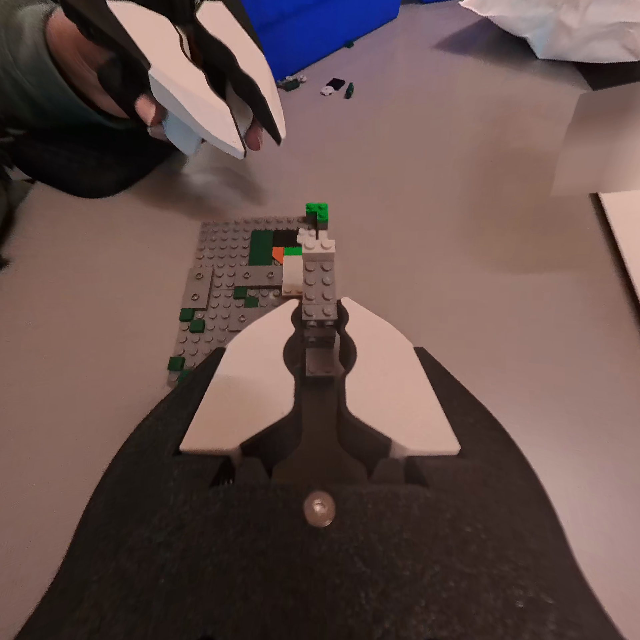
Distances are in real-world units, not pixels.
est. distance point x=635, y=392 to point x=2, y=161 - 0.554 m
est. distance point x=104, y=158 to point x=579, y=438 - 0.415 m
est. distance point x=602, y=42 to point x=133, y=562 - 0.456 m
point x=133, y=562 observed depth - 0.043 m
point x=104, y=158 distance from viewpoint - 0.255 m
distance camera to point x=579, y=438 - 0.134 m
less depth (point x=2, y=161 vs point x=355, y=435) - point x=355, y=435
